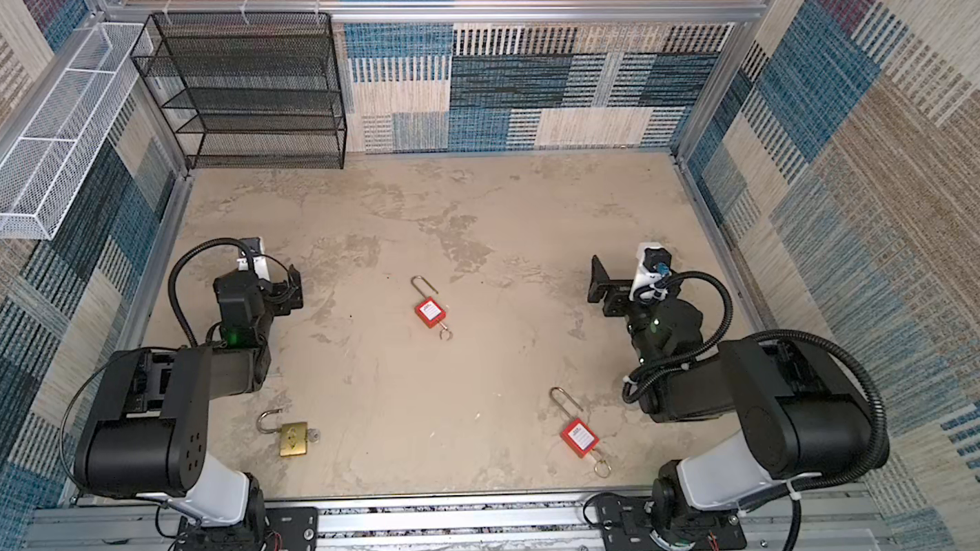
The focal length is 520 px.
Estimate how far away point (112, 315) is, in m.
0.969
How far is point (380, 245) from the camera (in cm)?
107.7
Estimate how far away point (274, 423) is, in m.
0.844
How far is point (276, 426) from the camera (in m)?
0.840
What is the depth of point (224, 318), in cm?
72.3
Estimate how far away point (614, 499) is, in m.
0.768
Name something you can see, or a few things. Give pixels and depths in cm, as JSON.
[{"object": "red padlock", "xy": [577, 437], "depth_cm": 81.5}]
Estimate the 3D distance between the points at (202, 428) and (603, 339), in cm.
69.5
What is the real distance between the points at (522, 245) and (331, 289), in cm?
39.4
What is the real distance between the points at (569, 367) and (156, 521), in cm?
67.1
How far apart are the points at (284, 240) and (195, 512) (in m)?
0.589
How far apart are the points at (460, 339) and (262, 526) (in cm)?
42.2
